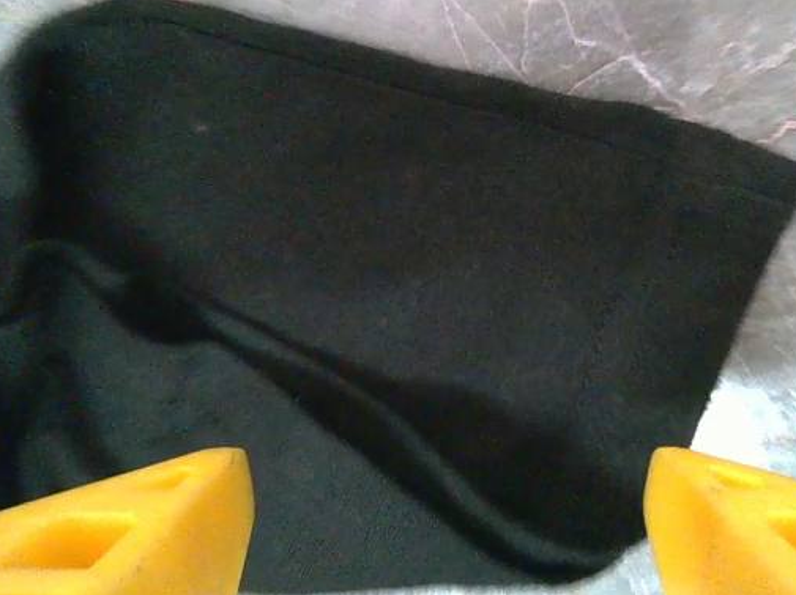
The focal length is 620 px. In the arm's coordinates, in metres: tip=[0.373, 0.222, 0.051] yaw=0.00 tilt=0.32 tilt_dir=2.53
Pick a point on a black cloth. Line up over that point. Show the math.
Black cloth: at (445, 290)
Where the gripper would land: (484, 391)
Gap right in the image: about -0.008 m
Gap up in the image: about 0.020 m
Image right, in the arm's axes = (cos(yaw), sin(yaw)) = (cos(0.00), sin(0.00)) = (1.000, 0.000)
Image up, in the arm's axes = (-sin(yaw), cos(yaw)) = (0.000, 1.000)
Move = gap right * image right + gap up * image up = -0.008 * (1.000, 0.000) + 0.020 * (0.000, 1.000) = (-0.008, 0.020) m
New position = tip + move = (0.373, 0.222) + (-0.008, 0.020) = (0.365, 0.242) m
Distance to move = sqrt((-0.008)^2 + 0.020^2) = 0.022 m
Lined up before moving (within 0.02 m)? 0.022 >= 0.02, so no
